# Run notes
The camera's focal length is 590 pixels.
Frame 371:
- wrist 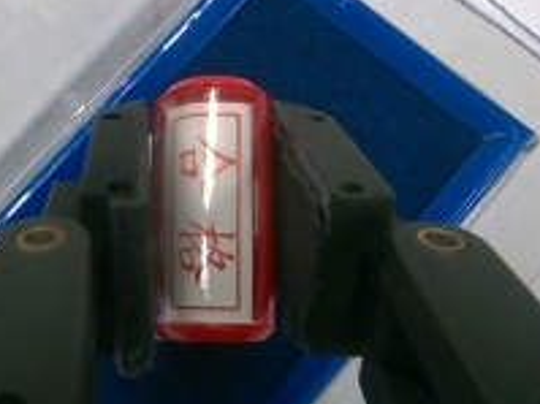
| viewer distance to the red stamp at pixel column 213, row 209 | 102mm |
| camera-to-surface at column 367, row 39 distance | 151mm |
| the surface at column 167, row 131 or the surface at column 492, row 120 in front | the surface at column 167, row 131 |
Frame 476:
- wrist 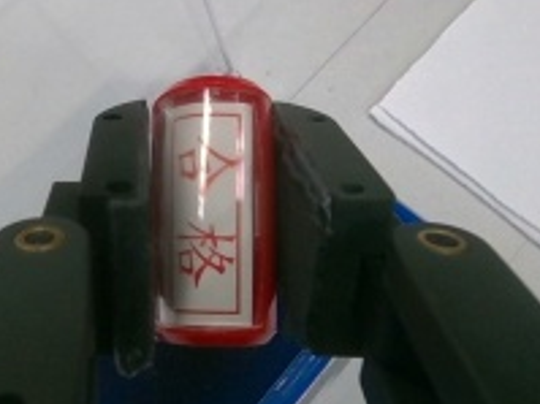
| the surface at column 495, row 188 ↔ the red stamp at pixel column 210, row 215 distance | 142mm |
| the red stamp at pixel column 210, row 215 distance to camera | 102mm |
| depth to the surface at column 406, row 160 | 217mm |
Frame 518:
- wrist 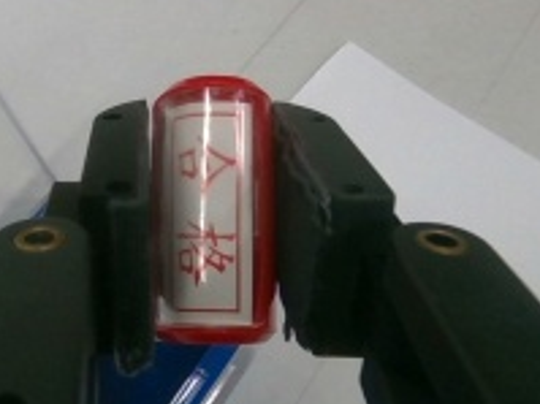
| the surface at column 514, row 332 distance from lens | 68mm |
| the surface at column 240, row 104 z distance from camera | 105mm |
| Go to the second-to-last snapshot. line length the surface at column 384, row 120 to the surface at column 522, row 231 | 58mm |
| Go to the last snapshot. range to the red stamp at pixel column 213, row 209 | 102mm |
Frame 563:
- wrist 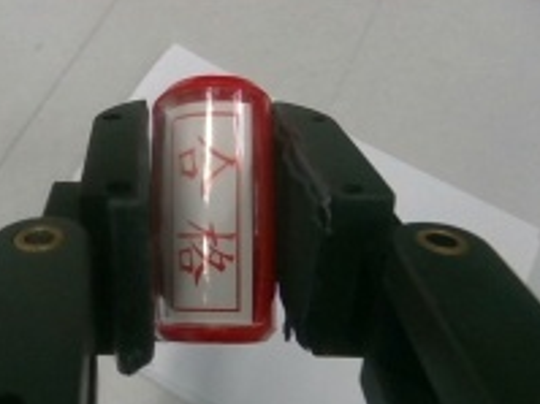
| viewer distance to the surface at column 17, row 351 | 57mm |
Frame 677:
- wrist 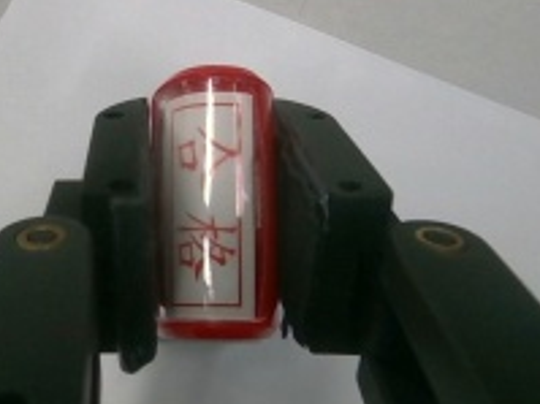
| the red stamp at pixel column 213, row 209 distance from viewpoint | 102mm |
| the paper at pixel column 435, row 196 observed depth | 141mm |
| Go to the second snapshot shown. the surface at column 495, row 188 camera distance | 215mm |
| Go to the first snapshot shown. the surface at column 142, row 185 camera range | 86mm |
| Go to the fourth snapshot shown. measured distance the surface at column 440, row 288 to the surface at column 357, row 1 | 196mm |
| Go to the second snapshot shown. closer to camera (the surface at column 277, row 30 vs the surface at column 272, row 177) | the surface at column 272, row 177 |
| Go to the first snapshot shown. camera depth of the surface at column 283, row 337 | 136mm |
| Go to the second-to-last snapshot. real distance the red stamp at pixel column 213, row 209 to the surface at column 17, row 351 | 50mm |
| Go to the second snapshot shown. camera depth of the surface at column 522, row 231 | 212mm |
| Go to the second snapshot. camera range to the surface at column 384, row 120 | 220mm |
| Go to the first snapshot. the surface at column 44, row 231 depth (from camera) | 78mm |
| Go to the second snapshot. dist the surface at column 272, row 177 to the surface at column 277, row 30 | 135mm |
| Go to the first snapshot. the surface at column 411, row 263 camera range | 78mm |
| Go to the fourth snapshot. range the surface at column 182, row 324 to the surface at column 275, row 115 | 42mm |
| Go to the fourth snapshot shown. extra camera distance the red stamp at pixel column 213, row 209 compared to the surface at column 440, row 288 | 28mm |
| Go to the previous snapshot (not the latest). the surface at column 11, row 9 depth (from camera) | 210mm |
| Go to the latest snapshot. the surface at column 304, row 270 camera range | 91mm |
